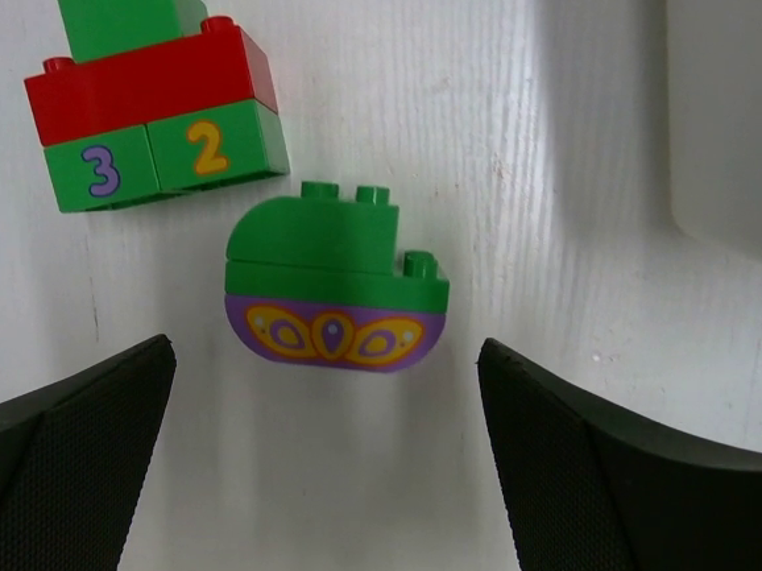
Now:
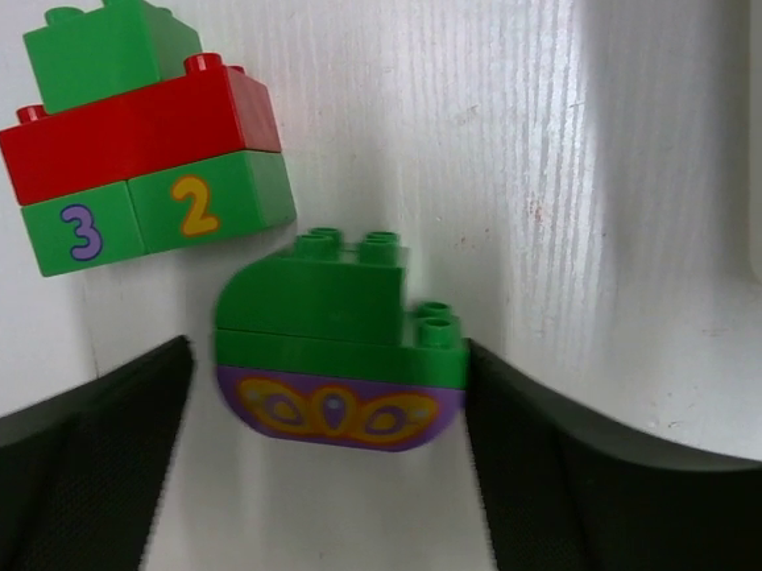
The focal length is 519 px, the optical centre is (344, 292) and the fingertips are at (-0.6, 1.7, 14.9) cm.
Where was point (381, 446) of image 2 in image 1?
[374, 367]
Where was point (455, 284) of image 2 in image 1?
[430, 233]
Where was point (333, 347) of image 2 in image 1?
[333, 276]
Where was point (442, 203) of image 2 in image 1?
[418, 162]
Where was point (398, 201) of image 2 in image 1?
[380, 159]
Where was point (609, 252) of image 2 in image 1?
[559, 206]
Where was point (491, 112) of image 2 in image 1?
[460, 84]
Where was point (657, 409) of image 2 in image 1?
[600, 343]
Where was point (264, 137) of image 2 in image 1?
[266, 96]
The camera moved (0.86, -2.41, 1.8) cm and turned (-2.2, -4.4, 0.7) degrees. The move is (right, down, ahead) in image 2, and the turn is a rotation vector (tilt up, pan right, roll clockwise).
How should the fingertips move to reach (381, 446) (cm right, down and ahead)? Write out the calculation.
Match in image 1: (374, 367)
Lens distortion: small
Without the rotation = (374, 367) rotated by (2.2, 4.4, -0.7) degrees = (415, 347)
Parallax in y = 347 - 446 = -99 px
Pixels from centre = 347 - 292 = 55 px
Depth = (focal length * move down - pixels from centre * move ahead) / parallax = (519 * (-2.41) - 55 * 1.8) / (-99) = (-1250.79 - 99) / (-99) = -1349.79 / (-99) = 13.6 cm
Right of the camera = (x - centre x) * depth / focal length = (381 - 344) * 13.6 / 519 = 1.0 cm
Down from the camera = (y - centre y) * depth / focal length = (446 - 292) * 13.6 / 519 = 4.0 cm
Offset = (right, down, depth) - fingertips = (1.0, 4.0, 13.6) - (-0.6, 1.7, 14.9) = (1.6, 2.3, -1.3) cm
Between the fingers? maybe
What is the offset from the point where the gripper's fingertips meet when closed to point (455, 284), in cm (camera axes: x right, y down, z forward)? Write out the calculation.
Match in image 1: (430, 233)
Lens distortion: small
Without the rotation = (430, 233) rotated by (2.2, 4.4, -0.7) degrees = (471, 210)
Parallax in y = 210 - 284 = -74 px
Pixels from centre = 210 - 292 = -82 px
Depth = (focal length * move down - pixels from centre * move ahead) / parallax = (519 * (-2.41) - (-82) * 1.8) / (-74) = (-1250.79 - (-147.6)) / (-74) = -1103.19 / (-74) = 14.9 cm
Right of the camera = (x - centre x) * depth / focal length = (455 - 344) * 14.9 / 519 = 3.2 cm
Down from the camera = (y - centre y) * depth / focal length = (284 - 292) * 14.9 / 519 = -0.2 cm
Offset = (right, down, depth) - fingertips = (3.2, -0.2, 14.9) - (-0.6, 1.7, 14.9) = (3.8, -1.9, 0.0) cm
Between the fingers? maybe
